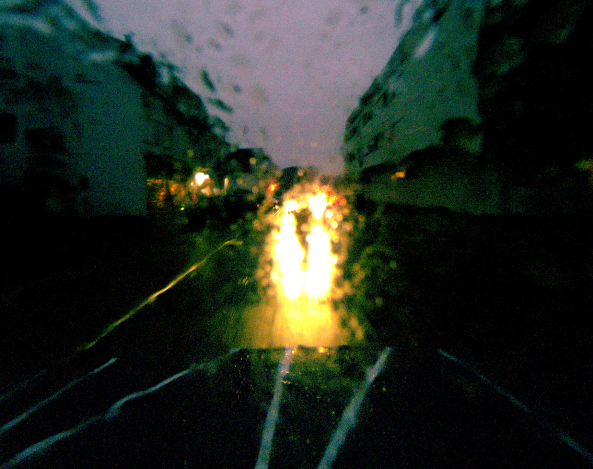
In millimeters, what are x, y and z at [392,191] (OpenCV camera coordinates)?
(7679, -3488, 23660)

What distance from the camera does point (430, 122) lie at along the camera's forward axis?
47.5 ft

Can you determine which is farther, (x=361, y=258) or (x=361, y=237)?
(x=361, y=237)

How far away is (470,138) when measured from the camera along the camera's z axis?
11181 millimetres

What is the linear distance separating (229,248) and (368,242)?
476cm

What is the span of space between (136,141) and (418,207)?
657 inches

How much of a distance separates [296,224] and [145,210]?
26.5 feet

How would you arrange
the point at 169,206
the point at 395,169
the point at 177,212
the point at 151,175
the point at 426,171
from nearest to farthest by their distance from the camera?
the point at 151,175 < the point at 426,171 < the point at 169,206 < the point at 177,212 < the point at 395,169

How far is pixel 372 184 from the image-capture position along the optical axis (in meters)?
29.8

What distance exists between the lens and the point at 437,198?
52.3 ft

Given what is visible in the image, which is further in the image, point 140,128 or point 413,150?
point 413,150

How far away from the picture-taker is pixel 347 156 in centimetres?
4508

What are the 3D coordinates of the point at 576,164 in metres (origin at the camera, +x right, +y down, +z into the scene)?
(10.18, -2.56, 10.75)

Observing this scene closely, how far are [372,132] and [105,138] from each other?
21.0m

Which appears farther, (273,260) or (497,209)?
(497,209)

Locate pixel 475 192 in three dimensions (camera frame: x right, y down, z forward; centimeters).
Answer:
(754, -179, 1251)

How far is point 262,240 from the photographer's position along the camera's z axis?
11.2 metres

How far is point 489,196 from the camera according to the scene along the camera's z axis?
11.7m

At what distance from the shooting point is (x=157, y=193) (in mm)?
18532

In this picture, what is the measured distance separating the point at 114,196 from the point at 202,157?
10.7 metres

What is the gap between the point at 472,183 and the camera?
41.5 feet

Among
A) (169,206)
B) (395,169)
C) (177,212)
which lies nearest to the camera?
(169,206)

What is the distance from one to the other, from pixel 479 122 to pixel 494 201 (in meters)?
3.06
